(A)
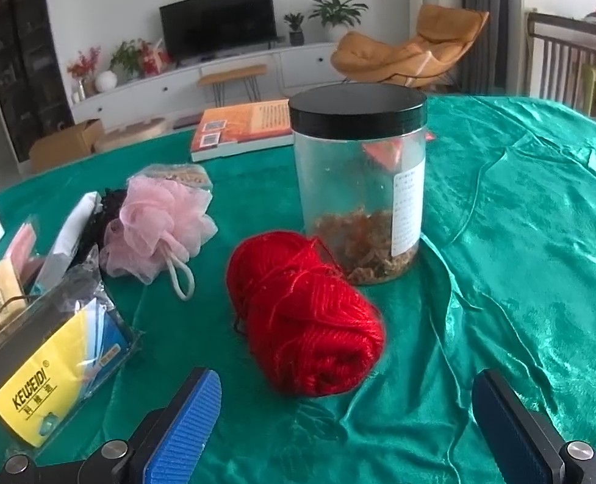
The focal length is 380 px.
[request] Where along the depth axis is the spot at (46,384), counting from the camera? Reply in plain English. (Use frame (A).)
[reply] 6.5 in.
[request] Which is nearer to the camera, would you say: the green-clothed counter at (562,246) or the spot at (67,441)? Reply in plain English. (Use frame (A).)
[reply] The spot at (67,441) is the nearer one.
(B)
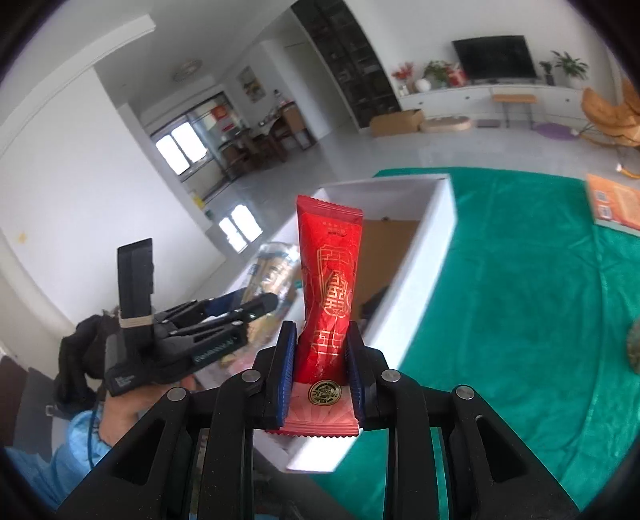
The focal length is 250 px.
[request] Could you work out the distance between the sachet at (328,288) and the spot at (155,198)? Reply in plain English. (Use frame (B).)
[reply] It comes to 81.3 in.
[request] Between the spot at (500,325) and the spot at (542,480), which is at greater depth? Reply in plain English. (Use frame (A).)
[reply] The spot at (500,325), it's more distant.
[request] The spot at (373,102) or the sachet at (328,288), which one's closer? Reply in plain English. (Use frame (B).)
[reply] That would be the sachet at (328,288).
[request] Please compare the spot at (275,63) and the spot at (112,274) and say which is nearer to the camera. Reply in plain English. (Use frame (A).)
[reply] The spot at (112,274) is nearer the lens.
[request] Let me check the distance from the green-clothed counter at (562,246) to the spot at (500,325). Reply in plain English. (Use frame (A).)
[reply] 4.4 in or so.
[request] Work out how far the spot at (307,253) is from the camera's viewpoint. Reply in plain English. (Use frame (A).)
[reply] 7.9 in or so.
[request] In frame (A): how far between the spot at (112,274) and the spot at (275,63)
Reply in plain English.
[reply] Estimated: 104.9 in.
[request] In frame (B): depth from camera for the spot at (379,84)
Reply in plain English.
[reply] I'd estimate 95.6 in.
